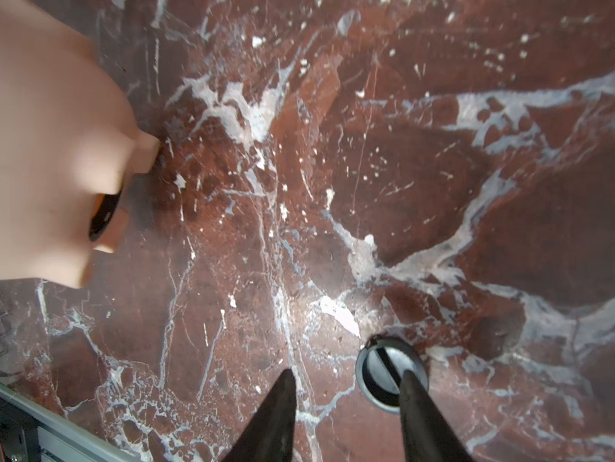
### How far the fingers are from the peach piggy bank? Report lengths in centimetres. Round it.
14 cm away.

